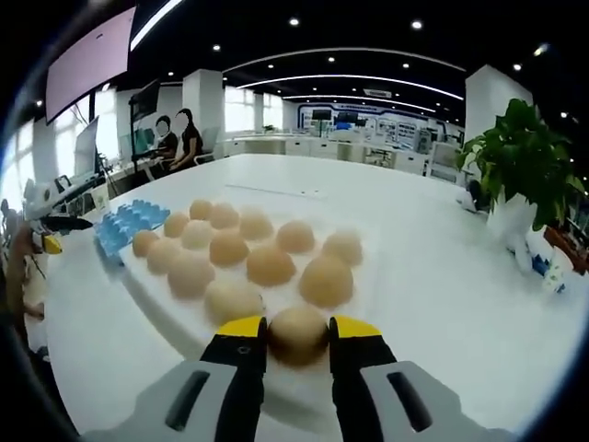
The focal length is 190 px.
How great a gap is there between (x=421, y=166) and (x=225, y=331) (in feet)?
8.996

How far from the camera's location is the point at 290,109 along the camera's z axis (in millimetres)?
5779

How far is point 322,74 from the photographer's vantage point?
3898mm

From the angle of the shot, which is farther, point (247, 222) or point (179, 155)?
point (179, 155)

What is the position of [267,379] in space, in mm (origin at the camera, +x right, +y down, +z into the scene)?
(-18, 90, 88)

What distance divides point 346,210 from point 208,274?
0.965 feet

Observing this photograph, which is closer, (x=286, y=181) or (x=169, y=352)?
(x=169, y=352)

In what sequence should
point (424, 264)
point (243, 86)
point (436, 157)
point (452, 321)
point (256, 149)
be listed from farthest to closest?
point (243, 86) > point (256, 149) > point (436, 157) > point (424, 264) > point (452, 321)

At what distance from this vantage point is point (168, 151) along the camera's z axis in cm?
195.6

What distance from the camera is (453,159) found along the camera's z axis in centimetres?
188.7

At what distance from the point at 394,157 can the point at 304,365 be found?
109.03 inches

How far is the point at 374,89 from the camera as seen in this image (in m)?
4.704

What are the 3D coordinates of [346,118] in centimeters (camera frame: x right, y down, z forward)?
(141.0, -317.1, 483.7)

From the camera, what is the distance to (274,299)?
0.470 feet

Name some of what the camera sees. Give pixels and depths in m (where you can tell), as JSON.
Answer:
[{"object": "white tray", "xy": [373, 277], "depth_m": 0.165}, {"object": "brown egg", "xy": [297, 334], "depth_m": 0.100}, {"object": "potted plant", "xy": [525, 160]}]

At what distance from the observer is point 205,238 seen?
201 mm

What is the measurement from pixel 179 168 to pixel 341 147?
221.3cm

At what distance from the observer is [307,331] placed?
3.99 inches
